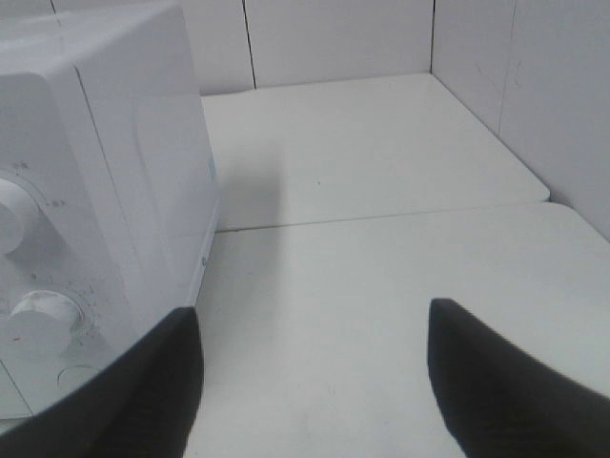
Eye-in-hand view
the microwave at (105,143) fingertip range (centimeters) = 20.2
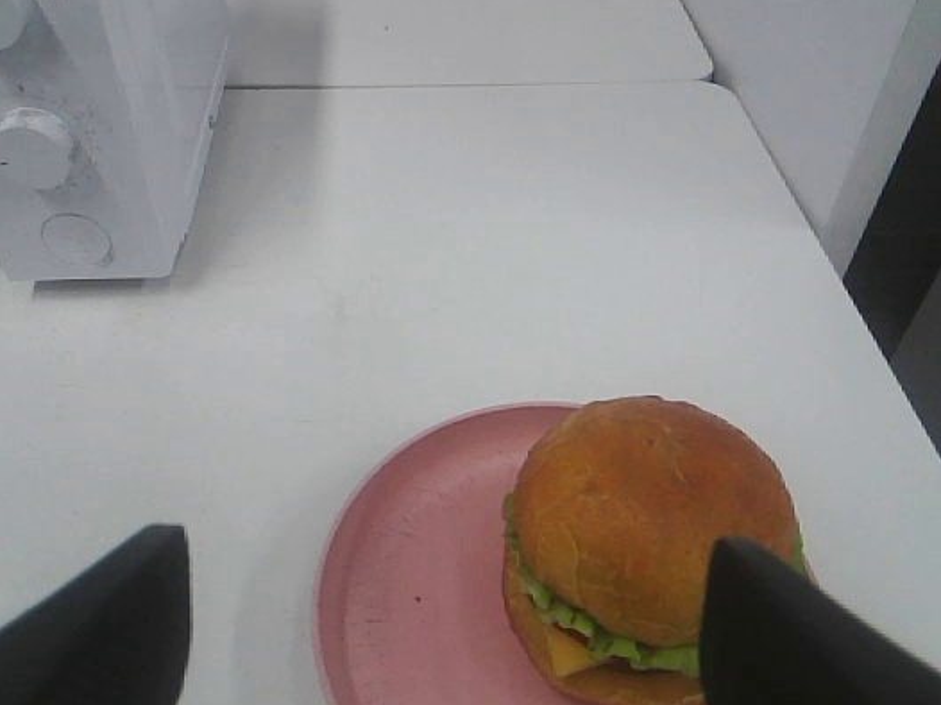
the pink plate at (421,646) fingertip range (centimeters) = 26.3
